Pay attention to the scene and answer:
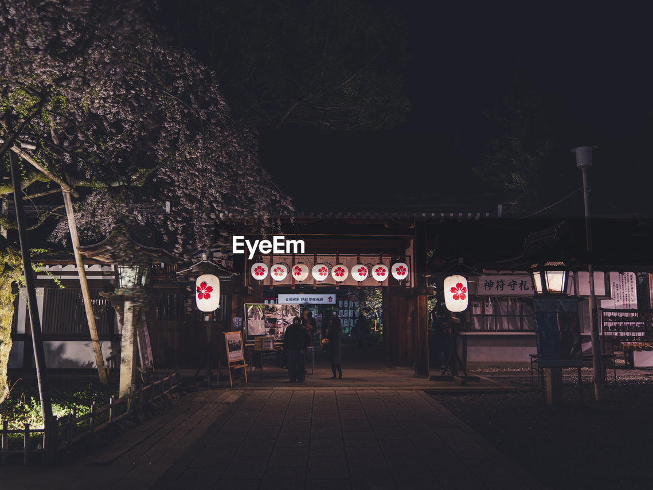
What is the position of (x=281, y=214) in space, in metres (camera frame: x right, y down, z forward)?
(-1.11, -0.75, 12.39)

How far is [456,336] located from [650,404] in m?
7.15

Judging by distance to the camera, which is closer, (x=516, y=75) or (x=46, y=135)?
(x=46, y=135)

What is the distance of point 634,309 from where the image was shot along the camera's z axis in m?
15.9

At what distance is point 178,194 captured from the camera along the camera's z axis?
1020cm

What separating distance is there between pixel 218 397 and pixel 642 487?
8.82m

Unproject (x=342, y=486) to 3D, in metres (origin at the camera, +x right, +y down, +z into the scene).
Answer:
(0.18, 2.76, 5.68)

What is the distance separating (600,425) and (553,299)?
9.46ft

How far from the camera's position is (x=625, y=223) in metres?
18.7

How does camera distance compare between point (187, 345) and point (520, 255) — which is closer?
point (520, 255)

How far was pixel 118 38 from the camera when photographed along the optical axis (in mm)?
8240

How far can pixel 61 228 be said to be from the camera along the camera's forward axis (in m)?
13.2

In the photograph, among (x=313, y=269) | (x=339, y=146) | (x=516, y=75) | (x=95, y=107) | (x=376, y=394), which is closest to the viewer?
(x=95, y=107)

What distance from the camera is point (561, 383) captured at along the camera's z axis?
1086 cm

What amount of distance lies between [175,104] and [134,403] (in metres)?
5.66

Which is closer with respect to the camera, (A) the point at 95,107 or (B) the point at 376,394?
(A) the point at 95,107

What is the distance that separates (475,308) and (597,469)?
11.0 meters

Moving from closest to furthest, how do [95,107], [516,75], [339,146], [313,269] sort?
[95,107]
[313,269]
[339,146]
[516,75]

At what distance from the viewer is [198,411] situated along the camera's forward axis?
34.2 feet

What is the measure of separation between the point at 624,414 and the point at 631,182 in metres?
17.6

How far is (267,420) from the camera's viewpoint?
9.25 m

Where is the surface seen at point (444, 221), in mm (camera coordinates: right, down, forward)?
(3678, -741, 15519)

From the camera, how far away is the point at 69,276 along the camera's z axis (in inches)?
612
